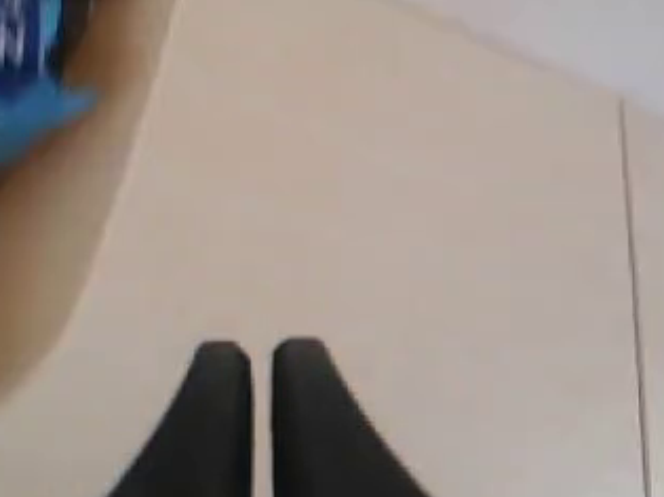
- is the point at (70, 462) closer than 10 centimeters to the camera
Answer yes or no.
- no
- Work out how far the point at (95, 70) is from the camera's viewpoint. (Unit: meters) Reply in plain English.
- The point at (95, 70) is at a depth of 0.221 meters.
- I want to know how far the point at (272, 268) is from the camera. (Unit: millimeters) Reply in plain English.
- The point at (272, 268) sits 401 millimeters from the camera.
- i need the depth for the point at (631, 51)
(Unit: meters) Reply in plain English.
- The point at (631, 51) sits 0.507 meters from the camera.
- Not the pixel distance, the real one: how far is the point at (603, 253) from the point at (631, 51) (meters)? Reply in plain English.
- The distance separating the point at (603, 253) and the point at (631, 51) is roughly 0.099 meters.
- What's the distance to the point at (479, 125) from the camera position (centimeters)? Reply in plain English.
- The distance from the camera to the point at (479, 125) is 49.0 centimeters.
